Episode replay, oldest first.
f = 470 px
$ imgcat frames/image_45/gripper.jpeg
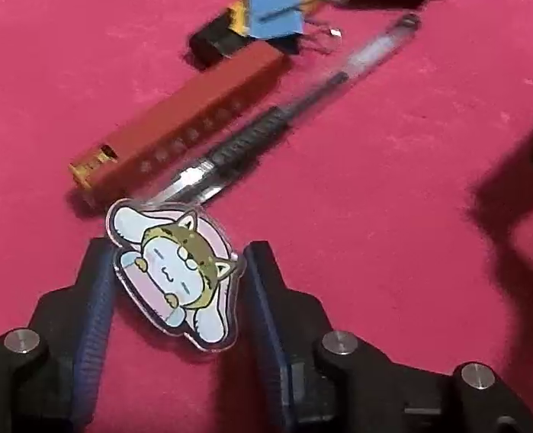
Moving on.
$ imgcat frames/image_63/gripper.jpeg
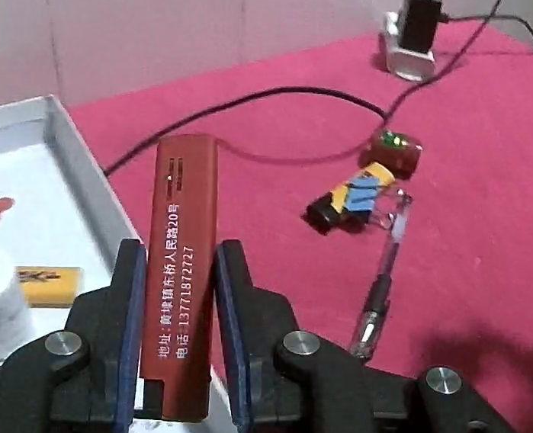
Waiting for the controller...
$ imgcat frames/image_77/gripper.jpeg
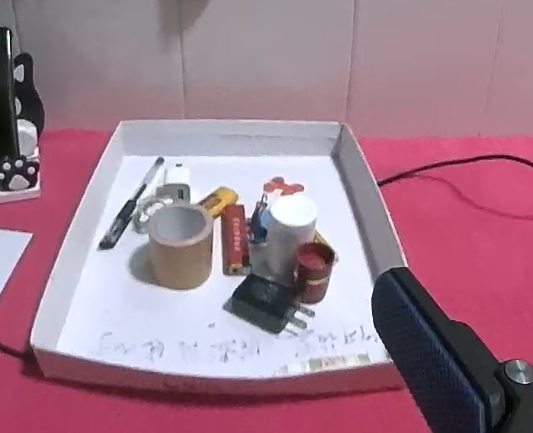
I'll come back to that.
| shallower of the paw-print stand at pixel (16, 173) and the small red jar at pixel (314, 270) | the small red jar |
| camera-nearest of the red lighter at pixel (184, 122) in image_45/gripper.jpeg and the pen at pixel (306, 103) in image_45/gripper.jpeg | the red lighter |
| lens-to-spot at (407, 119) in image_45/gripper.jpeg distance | 16.4 centimeters |
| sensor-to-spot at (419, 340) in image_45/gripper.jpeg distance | 12.7 centimeters |
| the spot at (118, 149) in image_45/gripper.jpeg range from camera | 12.7 centimeters |
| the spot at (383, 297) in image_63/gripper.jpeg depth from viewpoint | 27.7 centimeters |
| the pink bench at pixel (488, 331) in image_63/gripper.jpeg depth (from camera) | 27.3 centimeters |
